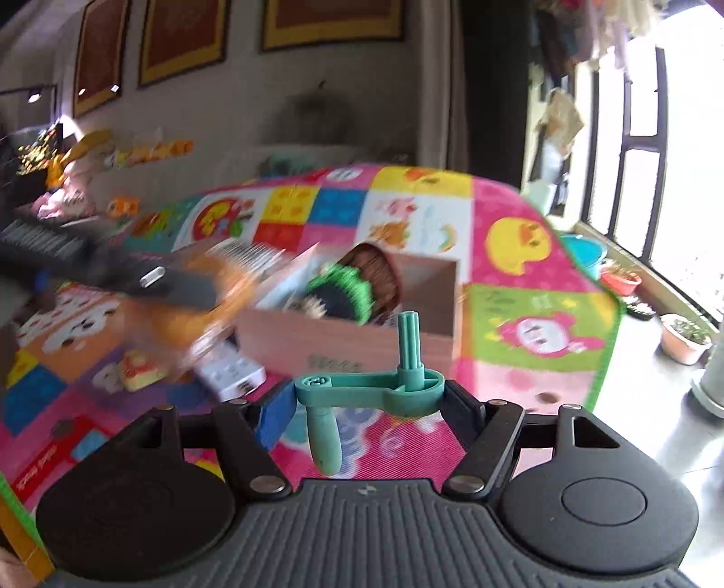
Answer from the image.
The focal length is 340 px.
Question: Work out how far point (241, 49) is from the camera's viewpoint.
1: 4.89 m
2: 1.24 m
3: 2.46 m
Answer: 2: 1.24 m

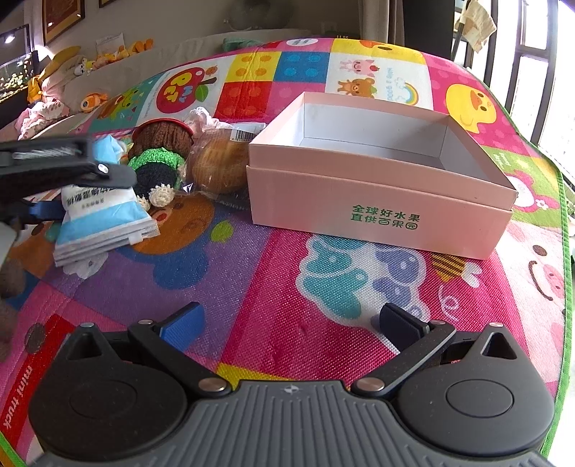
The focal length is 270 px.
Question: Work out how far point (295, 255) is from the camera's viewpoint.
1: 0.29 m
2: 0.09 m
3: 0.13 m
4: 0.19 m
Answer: 4: 0.19 m

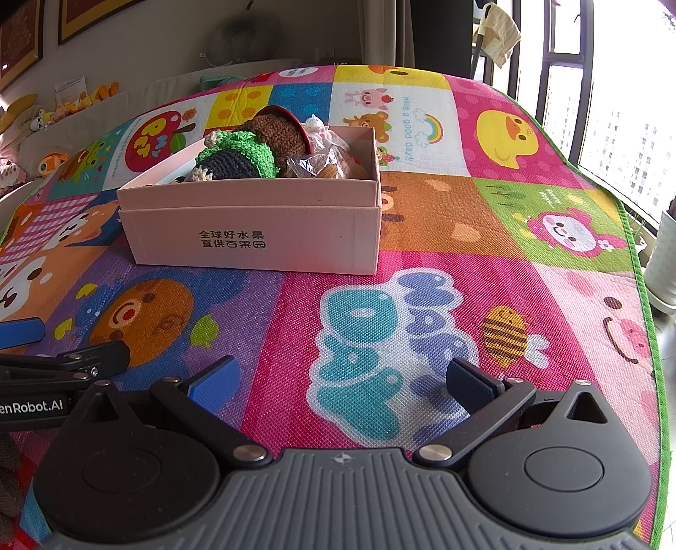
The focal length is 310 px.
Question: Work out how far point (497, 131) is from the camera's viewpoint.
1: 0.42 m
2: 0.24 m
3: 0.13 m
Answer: 1: 0.42 m

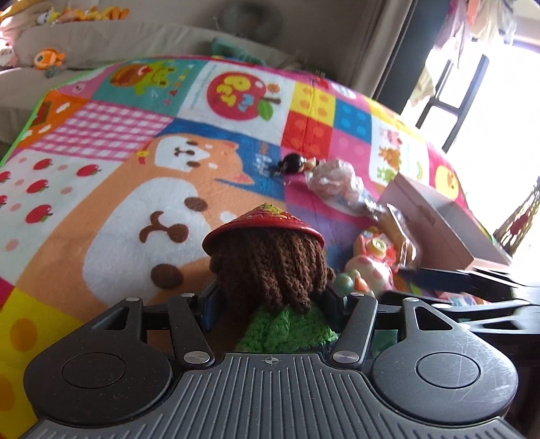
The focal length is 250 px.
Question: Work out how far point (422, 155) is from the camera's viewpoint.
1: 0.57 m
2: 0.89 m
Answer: 1: 0.57 m

